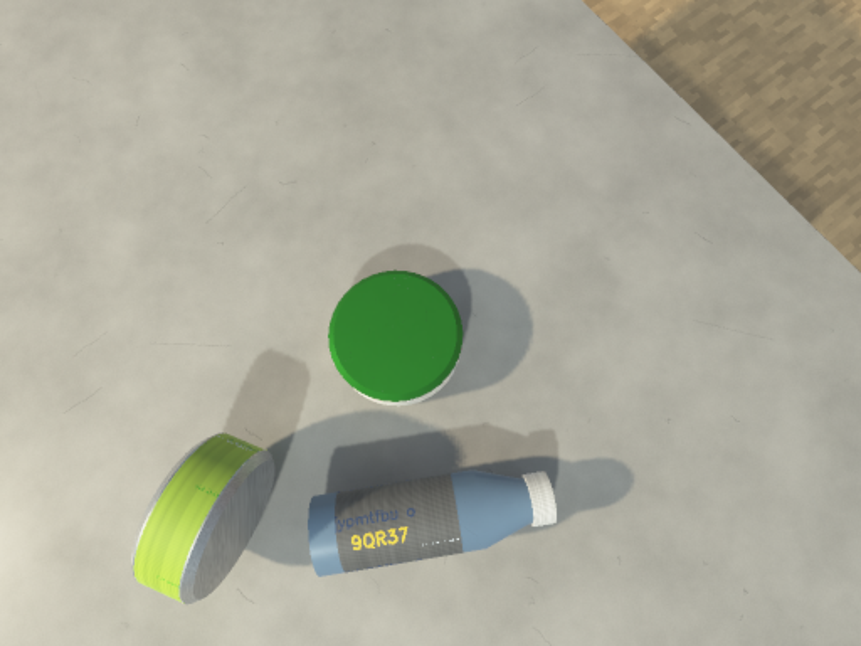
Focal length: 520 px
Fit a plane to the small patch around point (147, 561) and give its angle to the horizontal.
31°
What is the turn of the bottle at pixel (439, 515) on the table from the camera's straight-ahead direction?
82°
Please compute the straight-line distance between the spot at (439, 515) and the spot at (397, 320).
11.7 centimetres
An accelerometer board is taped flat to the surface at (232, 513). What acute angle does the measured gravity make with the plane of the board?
0°
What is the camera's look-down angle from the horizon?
76°
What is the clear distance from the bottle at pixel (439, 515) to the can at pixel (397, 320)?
4.6 centimetres
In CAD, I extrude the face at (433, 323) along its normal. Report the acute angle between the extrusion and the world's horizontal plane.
90°
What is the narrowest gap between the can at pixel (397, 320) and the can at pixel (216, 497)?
6.0 centimetres
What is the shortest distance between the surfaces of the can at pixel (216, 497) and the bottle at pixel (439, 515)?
2.8 centimetres
